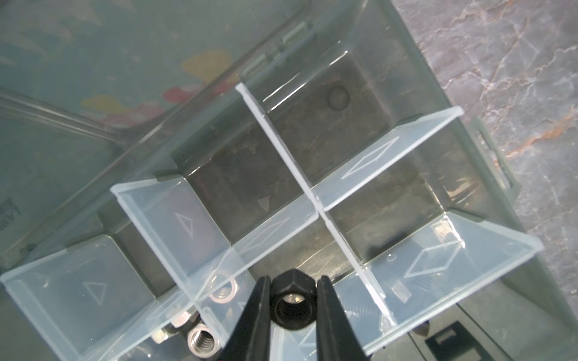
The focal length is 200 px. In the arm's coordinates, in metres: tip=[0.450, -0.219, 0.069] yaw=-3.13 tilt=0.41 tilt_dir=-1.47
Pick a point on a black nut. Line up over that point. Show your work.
Black nut: pixel (293, 290)
Where the gripper would land: (291, 291)
Gap right in the picture ~ 0.001 m
Gap up in the picture ~ 0.007 m
Picture right, in the arm's axes = (cos(yaw), sin(yaw)) = (cos(-3.13), sin(-3.13)) = (-1.000, -0.012)
Picture up, in the arm's axes = (-sin(yaw), cos(yaw)) = (0.012, -1.000)
Move = gap right * picture right + gap up * picture up = 0.001 * (-1.000, -0.012) + 0.007 * (0.012, -1.000) = (-0.001, -0.007) m
Target = tip + move = (0.450, -0.219) + (-0.001, -0.007) = (0.449, -0.226) m
Length of the move = sqrt((-0.001)**2 + (-0.007)**2) = 0.007 m
Lined up already (within 0.02 m)? 0.007 < 0.02, so yes
